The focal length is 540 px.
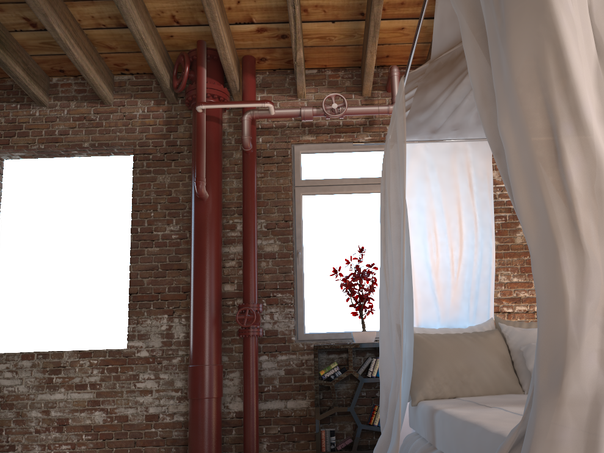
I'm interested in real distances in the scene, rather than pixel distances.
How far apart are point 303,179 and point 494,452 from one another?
369 cm

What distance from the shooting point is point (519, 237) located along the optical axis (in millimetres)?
4610

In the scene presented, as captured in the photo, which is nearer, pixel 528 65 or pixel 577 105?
pixel 577 105

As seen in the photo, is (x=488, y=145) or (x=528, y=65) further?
(x=488, y=145)

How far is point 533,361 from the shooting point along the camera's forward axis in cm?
274

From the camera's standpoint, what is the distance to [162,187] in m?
4.89

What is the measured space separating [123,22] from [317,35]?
1539 mm

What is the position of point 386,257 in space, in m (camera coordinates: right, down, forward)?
(0.49, 0.18, 3.12)

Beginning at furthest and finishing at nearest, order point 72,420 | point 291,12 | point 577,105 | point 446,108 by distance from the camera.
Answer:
point 72,420, point 291,12, point 446,108, point 577,105

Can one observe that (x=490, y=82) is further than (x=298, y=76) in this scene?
No

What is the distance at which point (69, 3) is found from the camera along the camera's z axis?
429cm

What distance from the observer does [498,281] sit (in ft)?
14.9

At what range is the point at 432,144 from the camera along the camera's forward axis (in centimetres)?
349

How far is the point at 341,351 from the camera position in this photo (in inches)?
175

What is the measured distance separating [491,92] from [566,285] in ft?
2.21

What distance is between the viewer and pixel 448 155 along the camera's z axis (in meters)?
3.48

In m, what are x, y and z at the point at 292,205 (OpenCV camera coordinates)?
(-0.09, -0.18, 4.80)

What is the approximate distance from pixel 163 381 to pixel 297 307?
50.3 inches

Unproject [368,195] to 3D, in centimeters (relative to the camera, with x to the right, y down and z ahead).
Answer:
(60, -28, 487)

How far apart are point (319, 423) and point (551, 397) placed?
3.24m

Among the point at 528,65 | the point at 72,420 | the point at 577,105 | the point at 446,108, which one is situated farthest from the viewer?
the point at 72,420

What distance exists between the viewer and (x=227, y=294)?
182 inches

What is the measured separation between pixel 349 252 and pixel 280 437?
167 centimetres
